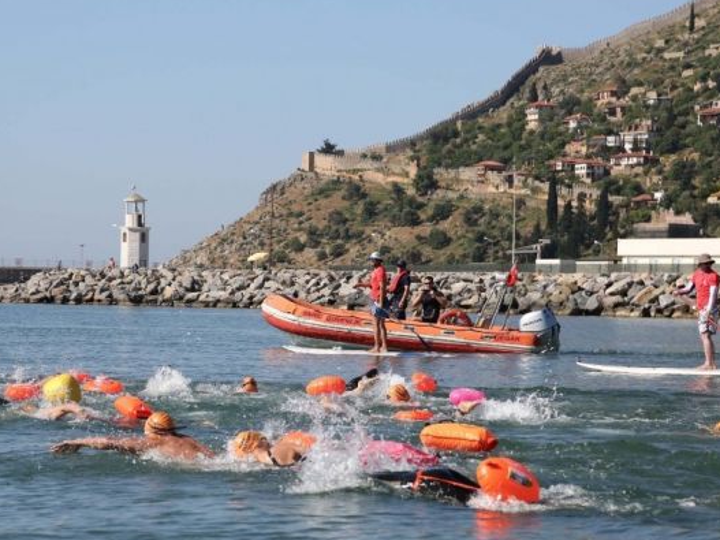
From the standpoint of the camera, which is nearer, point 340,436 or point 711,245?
point 340,436

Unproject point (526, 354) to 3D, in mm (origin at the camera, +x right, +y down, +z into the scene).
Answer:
(3489, 1774, 30368)

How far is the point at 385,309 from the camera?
29331 mm

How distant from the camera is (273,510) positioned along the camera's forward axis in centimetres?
1228

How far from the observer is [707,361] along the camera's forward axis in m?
24.6

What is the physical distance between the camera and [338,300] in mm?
66678

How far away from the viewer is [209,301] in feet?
253

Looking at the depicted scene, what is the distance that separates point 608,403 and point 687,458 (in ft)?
16.9

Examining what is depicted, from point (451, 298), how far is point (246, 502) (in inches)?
2146

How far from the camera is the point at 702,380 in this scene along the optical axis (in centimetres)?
2425

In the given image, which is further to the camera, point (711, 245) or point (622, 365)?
point (711, 245)

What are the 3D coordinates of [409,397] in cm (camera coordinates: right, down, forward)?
(67, 174, 1981)

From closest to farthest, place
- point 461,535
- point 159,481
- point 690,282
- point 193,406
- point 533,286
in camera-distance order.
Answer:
point 461,535 → point 159,481 → point 193,406 → point 690,282 → point 533,286

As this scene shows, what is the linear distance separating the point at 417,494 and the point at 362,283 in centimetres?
1659

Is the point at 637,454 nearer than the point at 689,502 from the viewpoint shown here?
No

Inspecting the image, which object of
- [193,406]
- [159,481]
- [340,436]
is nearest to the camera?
[159,481]

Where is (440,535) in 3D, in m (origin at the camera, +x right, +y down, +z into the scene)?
(0.64, 2.09, 11.42)

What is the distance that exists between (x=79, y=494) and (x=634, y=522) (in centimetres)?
487

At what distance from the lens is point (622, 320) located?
59.3 m

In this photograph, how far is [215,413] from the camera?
1889 cm

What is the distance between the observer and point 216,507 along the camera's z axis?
40.6 ft

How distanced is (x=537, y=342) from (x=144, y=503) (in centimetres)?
1886

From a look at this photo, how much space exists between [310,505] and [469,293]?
54.7 meters
